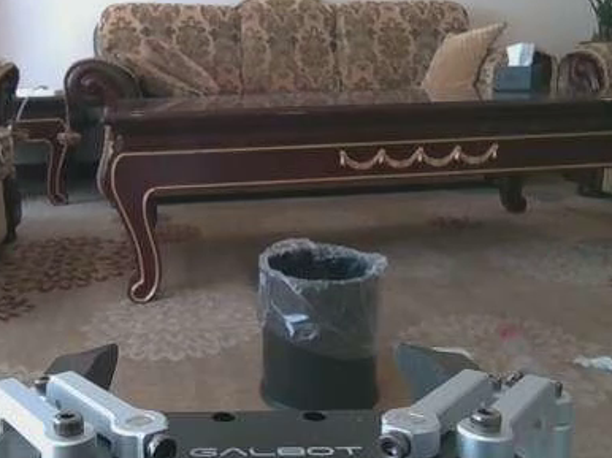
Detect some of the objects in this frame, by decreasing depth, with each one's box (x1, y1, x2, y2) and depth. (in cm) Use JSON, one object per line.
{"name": "beige throw pillow", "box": [422, 24, 506, 95], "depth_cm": 313.6}
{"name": "beige throw pillow", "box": [117, 38, 220, 98], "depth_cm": 283.4}
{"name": "wooden side table", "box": [13, 92, 79, 204], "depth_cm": 277.8}
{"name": "tissue box", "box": [493, 52, 552, 94], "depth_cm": 192.0}
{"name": "black trash can", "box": [258, 239, 387, 410], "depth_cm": 104.8}

